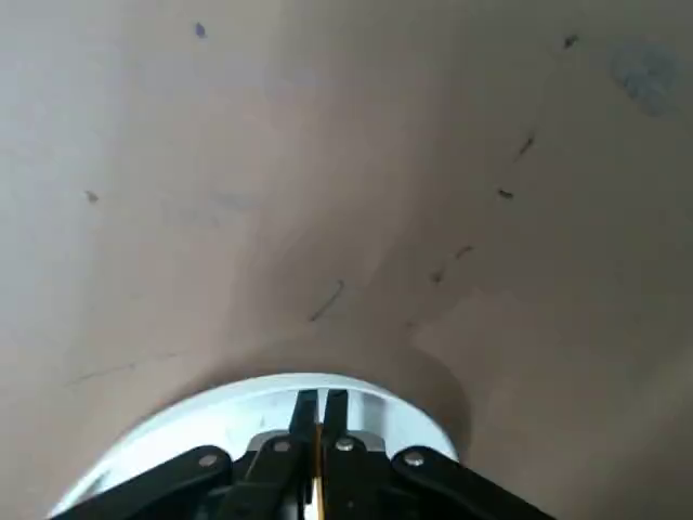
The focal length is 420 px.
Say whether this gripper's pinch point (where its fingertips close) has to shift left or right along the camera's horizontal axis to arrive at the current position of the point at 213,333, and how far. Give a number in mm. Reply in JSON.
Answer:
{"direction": "left", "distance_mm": 40}

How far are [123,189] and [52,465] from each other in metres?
0.11

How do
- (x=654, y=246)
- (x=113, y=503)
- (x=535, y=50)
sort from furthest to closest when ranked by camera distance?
(x=654, y=246), (x=535, y=50), (x=113, y=503)

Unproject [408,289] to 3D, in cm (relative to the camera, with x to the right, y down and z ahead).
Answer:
(2.5, 1.1, 17.1)

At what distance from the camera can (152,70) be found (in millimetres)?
113

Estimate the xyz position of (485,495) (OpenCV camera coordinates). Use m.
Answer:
(0.029, 0.050, 0.089)

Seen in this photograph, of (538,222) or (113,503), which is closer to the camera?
(113,503)

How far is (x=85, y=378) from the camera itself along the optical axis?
5.73 inches

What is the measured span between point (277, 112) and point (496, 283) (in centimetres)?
11.7

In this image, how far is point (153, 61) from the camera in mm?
112

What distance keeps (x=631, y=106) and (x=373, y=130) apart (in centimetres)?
10.8

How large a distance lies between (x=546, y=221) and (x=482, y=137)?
5.2 centimetres

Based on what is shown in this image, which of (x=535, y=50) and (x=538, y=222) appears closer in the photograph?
(x=535, y=50)

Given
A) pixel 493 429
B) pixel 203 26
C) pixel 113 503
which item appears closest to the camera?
pixel 113 503

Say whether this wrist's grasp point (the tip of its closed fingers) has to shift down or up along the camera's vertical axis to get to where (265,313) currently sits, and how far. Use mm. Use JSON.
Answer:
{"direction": "up", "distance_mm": 35}

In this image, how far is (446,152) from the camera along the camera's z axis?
0.490ft

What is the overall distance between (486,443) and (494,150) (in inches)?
6.49

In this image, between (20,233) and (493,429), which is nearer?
(20,233)

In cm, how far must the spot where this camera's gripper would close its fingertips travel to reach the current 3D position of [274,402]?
2.4

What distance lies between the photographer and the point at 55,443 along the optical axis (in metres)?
0.15

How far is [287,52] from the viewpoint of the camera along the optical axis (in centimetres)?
12.1

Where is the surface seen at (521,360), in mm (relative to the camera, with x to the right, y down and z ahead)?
(88, 50, 211)

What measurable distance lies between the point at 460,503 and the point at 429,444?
0.12 metres

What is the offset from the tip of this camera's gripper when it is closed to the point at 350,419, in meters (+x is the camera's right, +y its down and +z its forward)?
(0.010, 0.013, 0.023)

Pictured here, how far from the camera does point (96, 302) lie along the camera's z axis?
0.14 metres

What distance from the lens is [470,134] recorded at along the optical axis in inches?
5.87

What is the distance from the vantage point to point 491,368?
0.21 metres
